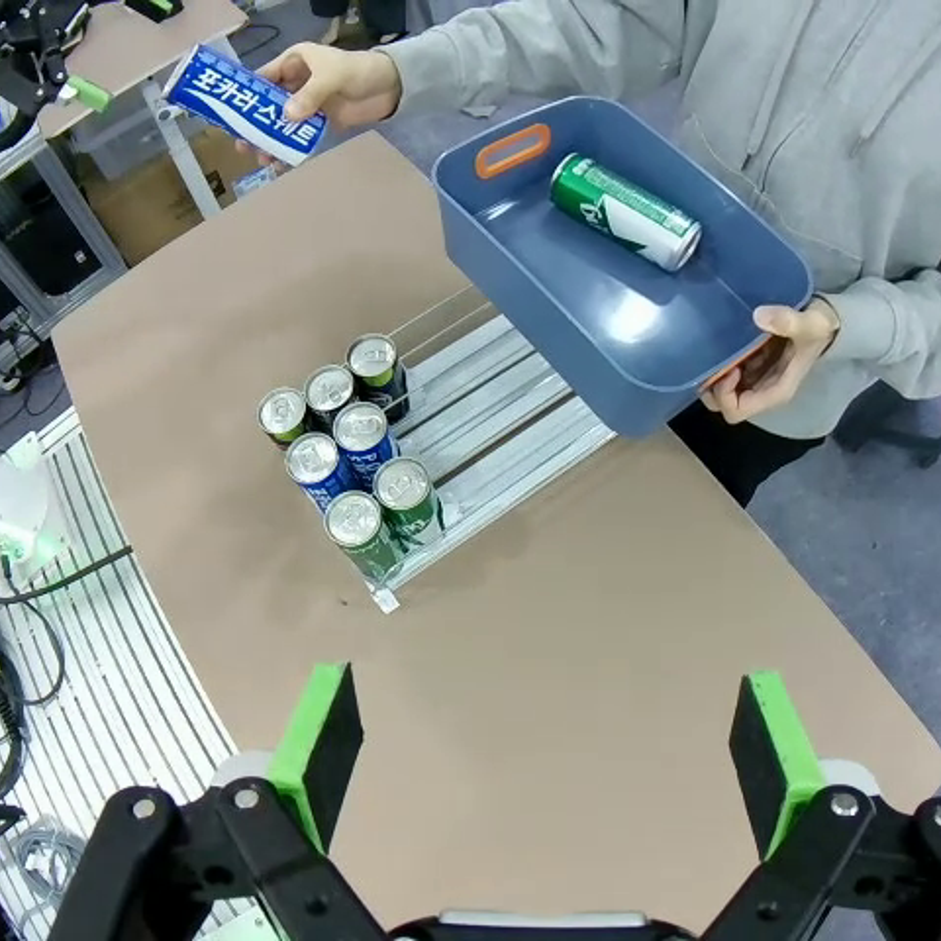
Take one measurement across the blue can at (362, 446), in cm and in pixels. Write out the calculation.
True span ≈ 4.7 cm
Edge pixels: (343, 456), (388, 433)
Span in the image = √((388 - 343)² + (456 - 433)²) = 51 px
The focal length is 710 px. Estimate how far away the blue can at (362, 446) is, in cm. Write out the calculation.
Distance from the camera = focal length · true span / span in the image = 710 · 4.7 / 51 = 65.4 cm
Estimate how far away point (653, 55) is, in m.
0.621
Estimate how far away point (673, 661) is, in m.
0.703
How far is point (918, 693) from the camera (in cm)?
155.9
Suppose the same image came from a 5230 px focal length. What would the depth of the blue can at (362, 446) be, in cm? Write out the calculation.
Distance from the camera = focal length · true span / span in the image = 5230 · 4.7 / 51 = 482.0 cm
